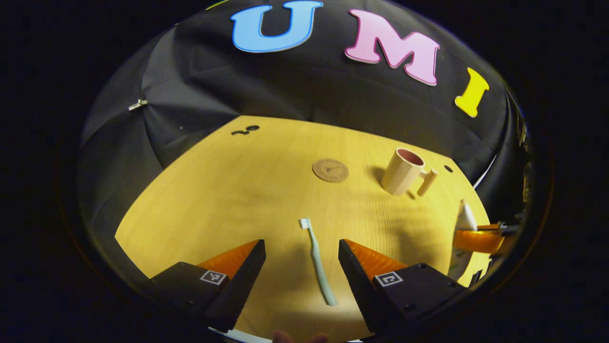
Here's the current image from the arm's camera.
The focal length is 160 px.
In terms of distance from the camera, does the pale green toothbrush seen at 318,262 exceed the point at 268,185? no
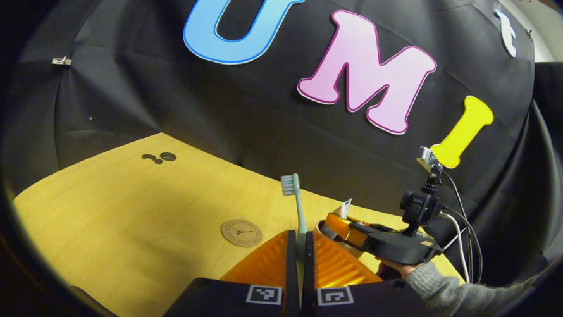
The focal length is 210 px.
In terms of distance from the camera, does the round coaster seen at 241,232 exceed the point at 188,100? no
